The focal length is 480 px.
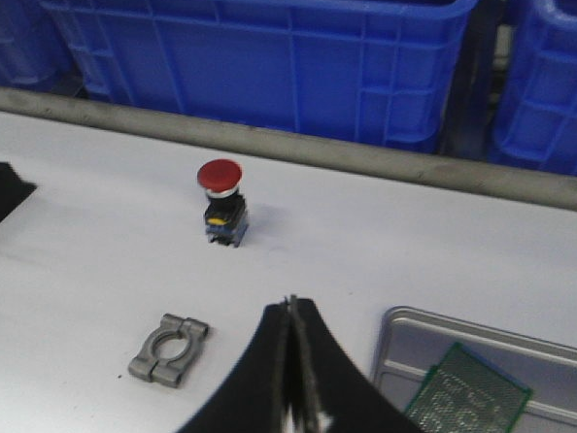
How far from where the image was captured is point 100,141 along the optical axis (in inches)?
22.53

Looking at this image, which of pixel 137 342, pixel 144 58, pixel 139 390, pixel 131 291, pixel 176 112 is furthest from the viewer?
pixel 176 112

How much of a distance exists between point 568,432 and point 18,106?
66.6 cm

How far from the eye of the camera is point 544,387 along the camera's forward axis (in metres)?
0.34

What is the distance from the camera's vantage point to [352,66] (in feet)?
1.40

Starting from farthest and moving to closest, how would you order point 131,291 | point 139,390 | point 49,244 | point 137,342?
1. point 49,244
2. point 131,291
3. point 137,342
4. point 139,390

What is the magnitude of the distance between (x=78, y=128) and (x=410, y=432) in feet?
2.01

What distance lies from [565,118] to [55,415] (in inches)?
18.02

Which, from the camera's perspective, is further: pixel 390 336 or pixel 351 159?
pixel 351 159

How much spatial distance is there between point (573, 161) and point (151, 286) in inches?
15.54

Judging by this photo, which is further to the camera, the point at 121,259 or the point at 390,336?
the point at 121,259

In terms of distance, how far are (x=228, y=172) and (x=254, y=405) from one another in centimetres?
34.1

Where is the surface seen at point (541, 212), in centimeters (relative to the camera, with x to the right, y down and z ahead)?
(24.0, -0.4, 46.2)

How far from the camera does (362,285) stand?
412 mm

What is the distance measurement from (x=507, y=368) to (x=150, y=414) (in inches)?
10.15

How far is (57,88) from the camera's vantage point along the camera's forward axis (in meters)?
0.59

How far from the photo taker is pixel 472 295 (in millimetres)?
400

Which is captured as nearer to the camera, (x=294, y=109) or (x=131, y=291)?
(x=131, y=291)

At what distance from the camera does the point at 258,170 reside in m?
0.52

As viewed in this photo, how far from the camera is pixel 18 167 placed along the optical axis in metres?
0.54

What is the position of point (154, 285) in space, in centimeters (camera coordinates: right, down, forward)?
(-11.7, 6.1, 41.9)

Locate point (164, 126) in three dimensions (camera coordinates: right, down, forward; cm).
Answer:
(-14.5, -10.5, 55.5)

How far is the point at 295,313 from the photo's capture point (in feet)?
0.34
